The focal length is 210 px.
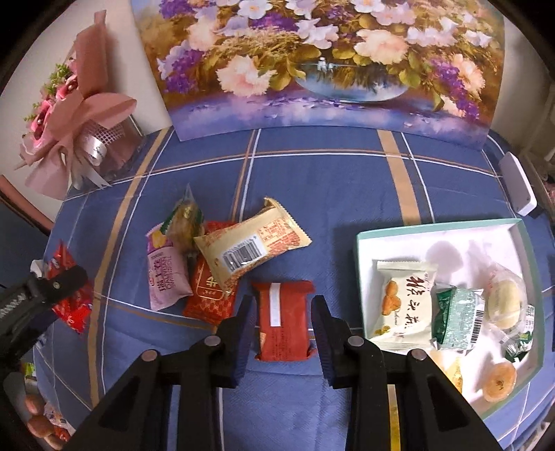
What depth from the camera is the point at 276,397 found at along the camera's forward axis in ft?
0.546

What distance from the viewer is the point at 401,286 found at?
0.170 m

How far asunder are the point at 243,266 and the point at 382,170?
8.59 inches

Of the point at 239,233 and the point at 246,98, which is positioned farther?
the point at 246,98

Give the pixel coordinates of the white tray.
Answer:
(361, 277)

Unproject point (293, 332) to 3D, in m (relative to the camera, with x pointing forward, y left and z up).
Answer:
(0.168, -0.010, -0.074)

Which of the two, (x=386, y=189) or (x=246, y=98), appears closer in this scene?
(x=386, y=189)

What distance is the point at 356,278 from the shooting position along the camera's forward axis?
0.667ft

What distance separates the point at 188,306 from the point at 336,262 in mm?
162

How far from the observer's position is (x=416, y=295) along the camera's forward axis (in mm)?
165

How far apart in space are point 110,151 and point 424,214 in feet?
1.755

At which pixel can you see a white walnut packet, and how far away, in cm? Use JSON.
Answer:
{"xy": [403, 301], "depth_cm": 16.5}

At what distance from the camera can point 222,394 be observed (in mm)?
172

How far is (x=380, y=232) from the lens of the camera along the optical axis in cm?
18.9

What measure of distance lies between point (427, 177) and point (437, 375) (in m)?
0.280

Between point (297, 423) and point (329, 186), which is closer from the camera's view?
point (297, 423)

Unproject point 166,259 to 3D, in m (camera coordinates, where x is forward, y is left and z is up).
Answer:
(0.202, 0.121, -0.017)

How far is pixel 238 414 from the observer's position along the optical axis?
6.34 inches

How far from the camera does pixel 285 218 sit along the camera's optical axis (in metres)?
0.205

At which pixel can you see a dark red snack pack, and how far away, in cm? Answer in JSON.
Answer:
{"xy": [283, 320], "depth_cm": 17.3}
